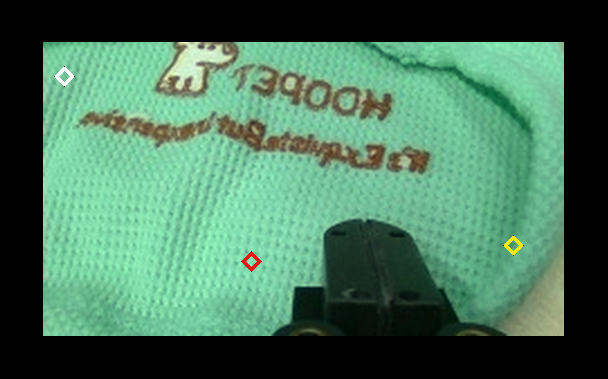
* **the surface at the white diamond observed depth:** 5.6 in
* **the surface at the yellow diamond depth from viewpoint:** 4.0 in
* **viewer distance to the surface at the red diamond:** 4.0 in
